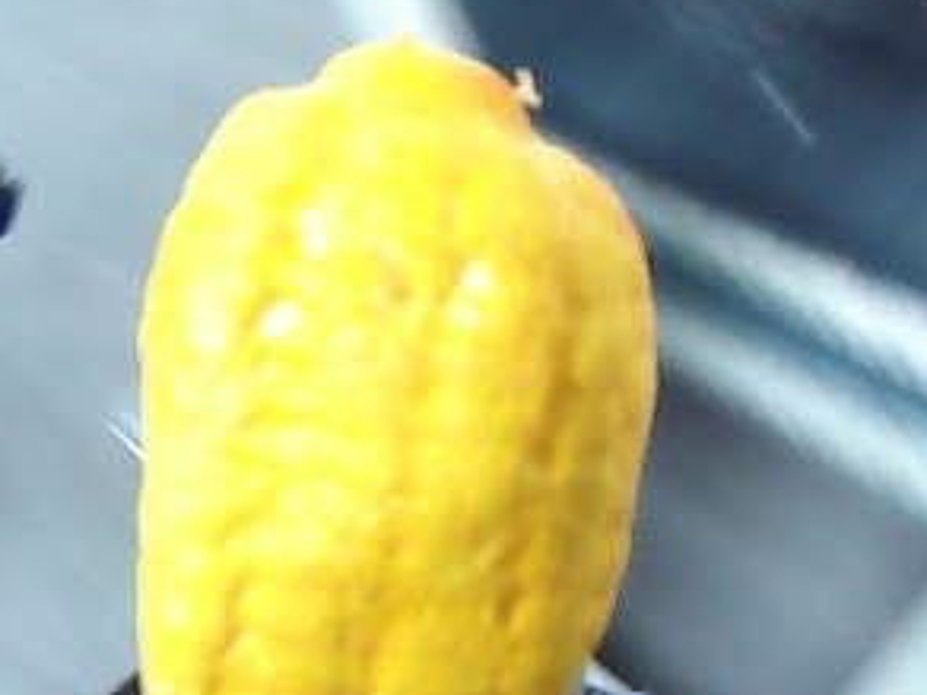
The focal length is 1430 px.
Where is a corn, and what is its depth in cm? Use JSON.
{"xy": [385, 598], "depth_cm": 9.8}
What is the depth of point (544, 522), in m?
0.099
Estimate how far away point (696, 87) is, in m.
0.516
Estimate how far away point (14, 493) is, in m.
0.578
